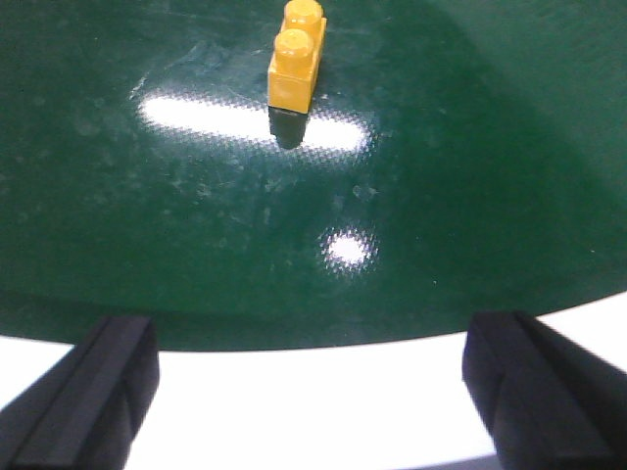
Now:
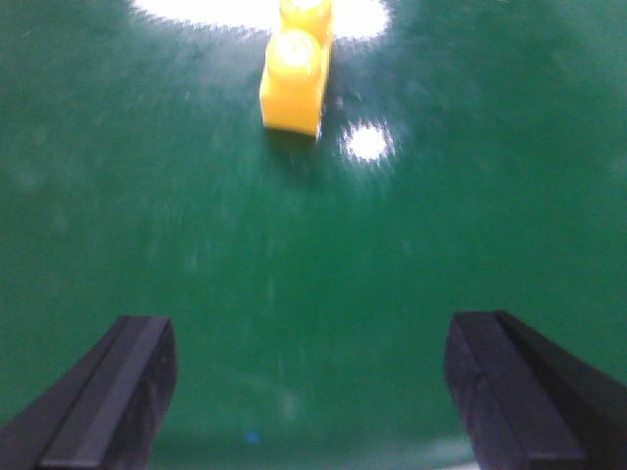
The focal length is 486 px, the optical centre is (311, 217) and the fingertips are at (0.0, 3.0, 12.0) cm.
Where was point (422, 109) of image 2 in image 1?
[385, 103]
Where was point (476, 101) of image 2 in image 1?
[424, 101]
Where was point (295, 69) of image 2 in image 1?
[295, 50]
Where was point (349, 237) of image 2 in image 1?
[329, 183]
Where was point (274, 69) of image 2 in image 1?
[280, 49]
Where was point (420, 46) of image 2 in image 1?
[384, 65]
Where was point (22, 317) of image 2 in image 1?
[69, 219]
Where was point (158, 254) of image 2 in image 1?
[182, 183]
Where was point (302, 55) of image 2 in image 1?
[300, 42]
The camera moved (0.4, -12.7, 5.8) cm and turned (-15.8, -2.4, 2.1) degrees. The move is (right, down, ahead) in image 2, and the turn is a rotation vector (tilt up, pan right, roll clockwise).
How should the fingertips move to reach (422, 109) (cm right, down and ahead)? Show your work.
In image 1: (385, 103)
Lens distortion: small
Without the rotation = (385, 103) rotated by (15.8, 2.4, -2.1) degrees = (408, -58)
Parallax in y = -58 - 109 = -167 px
Pixels from centre = -58 - 217 = -275 px
Depth = (focal length * move down - pixels from centre * move ahead) / parallax = (486 * (-12.7) - (-275) * 5.8) / (-167) = (-6172.2 - (-1595)) / (-167) = -4577.2 / (-167) = 27.4 cm
Right of the camera = (x - centre x) * depth / focal length = (422 - 311) * 27.4 / 486 = 6.3 cm
Down from the camera = (y - centre y) * depth / focal length = (109 - 217) * 27.4 / 486 = -6.1 cm
Offset = (right, down, depth) - fingertips = (6.3, -6.1, 27.4) - (0.0, 3.0, 12.0) = (6.3, -9.1, 15.4) cm
Would the fingertips close on that exact spot? no
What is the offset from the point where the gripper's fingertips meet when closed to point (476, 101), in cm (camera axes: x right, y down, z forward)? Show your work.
In image 1: (424, 101)
Lens distortion: small
Without the rotation = (424, 101) rotated by (15.8, 2.4, -2.1) degrees = (453, -63)
Parallax in y = -63 - 101 = -164 px
Pixels from centre = -63 - 217 = -280 px
Depth = (focal length * move down - pixels from centre * move ahead) / parallax = (486 * (-12.7) - (-280) * 5.8) / (-164) = (-6172.2 - (-1624)) / (-164) = -4548.2 / (-164) = 27.7 cm
Right of the camera = (x - centre x) * depth / focal length = (476 - 311) * 27.7 / 486 = 9.4 cm
Down from the camera = (y - centre y) * depth / focal length = (101 - 217) * 27.7 / 486 = -6.6 cm
Offset = (right, down, depth) - fingertips = (9.4, -6.6, 27.7) - (0.0, 3.0, 12.0) = (9.4, -9.6, 15.7) cm
Would the fingertips close on that exact spot? no
